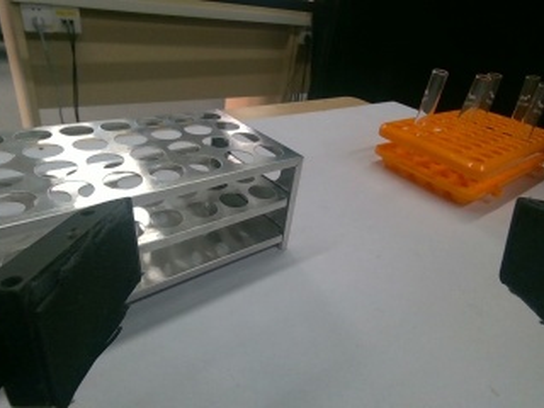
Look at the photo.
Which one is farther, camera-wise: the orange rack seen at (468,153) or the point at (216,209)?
the orange rack seen at (468,153)

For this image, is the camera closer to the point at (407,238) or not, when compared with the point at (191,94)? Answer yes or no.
yes

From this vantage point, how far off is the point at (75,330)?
approx. 6.7 centimetres

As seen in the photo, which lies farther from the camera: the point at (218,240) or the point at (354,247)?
the point at (354,247)

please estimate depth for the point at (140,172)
approx. 19.2 centimetres

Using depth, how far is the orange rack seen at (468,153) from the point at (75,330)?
approx. 38.6 centimetres

